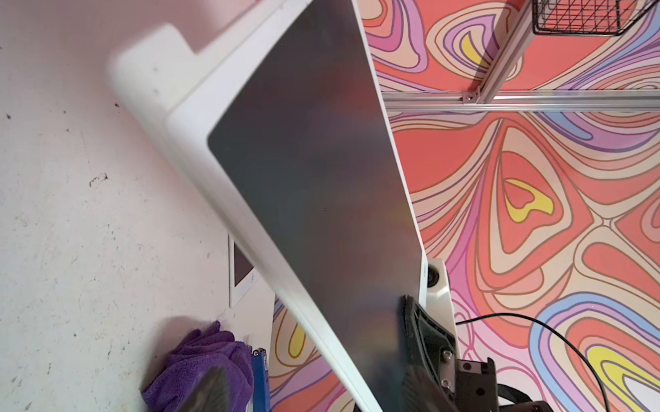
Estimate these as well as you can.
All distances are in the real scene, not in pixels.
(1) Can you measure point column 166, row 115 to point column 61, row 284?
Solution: 21 cm
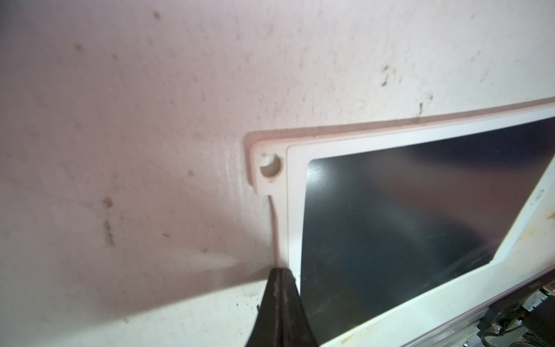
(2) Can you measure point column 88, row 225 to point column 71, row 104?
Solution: 3 cm
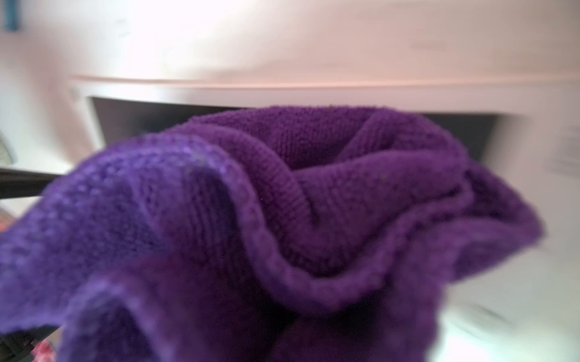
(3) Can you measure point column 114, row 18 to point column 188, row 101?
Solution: 6 cm
